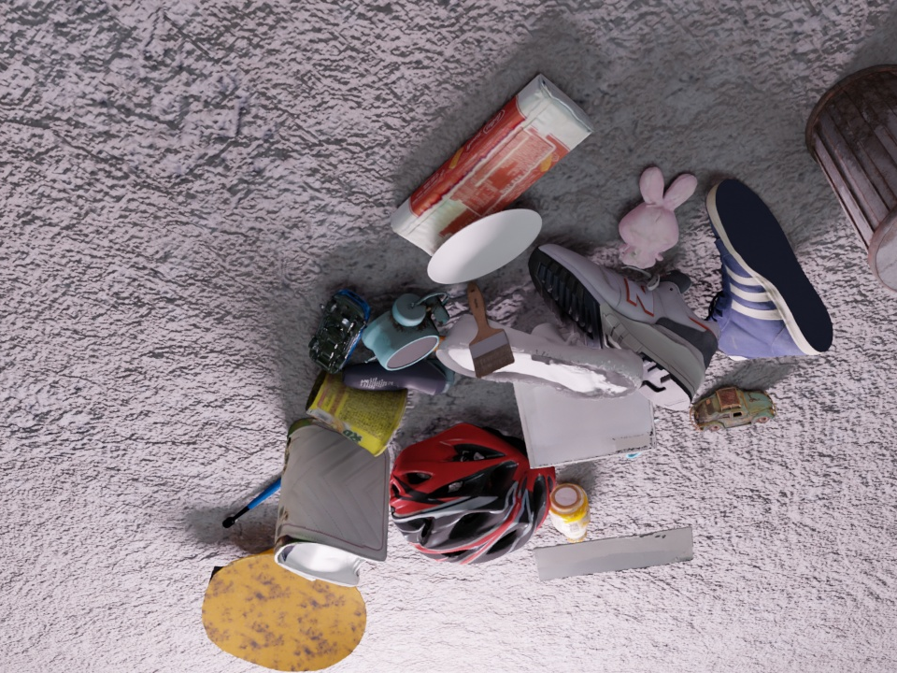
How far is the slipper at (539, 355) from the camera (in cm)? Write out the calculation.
Edge pixels: (442, 340), (639, 386)
Actual span across the line of sight ~ 22.7 cm
Span in pixels = sqrt((639 - 442)**2 + (386 - 340)**2) = 202 px
Focal length ~ 860 px
Distance from the camera = focal length * actual span / span in pixels = 860 * 22.7 / 202 = 96.6 cm
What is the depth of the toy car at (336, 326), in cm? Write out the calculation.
Edge pixels: (355, 293), (321, 368)
Actual span across the line of sight ~ 9.8 cm
Span in pixels = sqrt((355 - 321)**2 + (368 - 293)**2) = 82 px
Distance from the camera = focal length * actual span / span in pixels = 860 * 9.8 / 82 = 102.8 cm
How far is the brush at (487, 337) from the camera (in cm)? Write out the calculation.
Edge pixels: (472, 281), (494, 372)
Actual span across the line of sight ~ 10.4 cm
Span in pixels = sqrt((494 - 472)**2 + (372 - 281)**2) = 94 px
Distance from the camera = focal length * actual span / span in pixels = 860 * 10.4 / 94 = 95.1 cm
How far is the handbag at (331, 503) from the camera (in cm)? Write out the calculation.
Edge pixels: (331, 430), (333, 583)
Actual span across the line of sight ~ 20.5 cm
Span in pixels = sqrt((333 - 331)**2 + (583 - 430)**2) = 153 px
Distance from the camera = focal length * actual span / span in pixels = 860 * 20.5 / 153 = 115.2 cm
